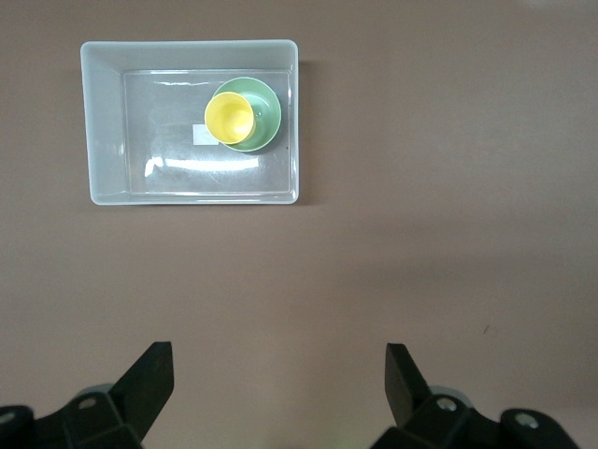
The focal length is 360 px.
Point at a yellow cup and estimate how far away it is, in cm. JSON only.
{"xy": [229, 117], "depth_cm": 54.6}
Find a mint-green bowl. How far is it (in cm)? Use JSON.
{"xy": [263, 98], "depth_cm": 61.6}
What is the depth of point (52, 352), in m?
0.676
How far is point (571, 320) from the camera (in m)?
0.678
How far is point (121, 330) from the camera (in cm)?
67.3
